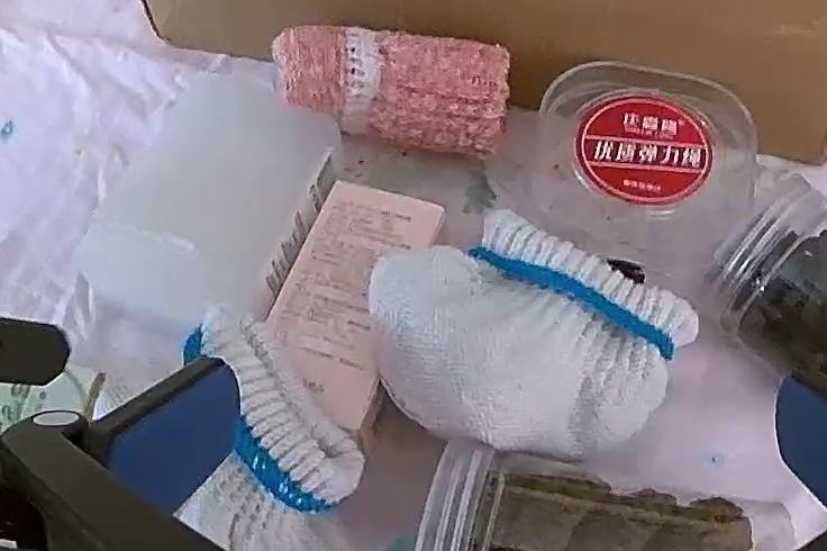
If you stood in front of the camera, facing it, which way, left or right, would you turn your head to look straight at the red-lidded tub located at (647, 144)? Return JSON. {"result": "left"}
If I exchange the positions of the jar and the pink knitted roll, which way does the jar travel in this photo, right or left? Return JSON. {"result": "left"}
Suppose the pink knitted roll and the jar swapped spots. In the image, which side of the pink knitted roll would the jar then be on: left or right? Return JSON. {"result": "left"}
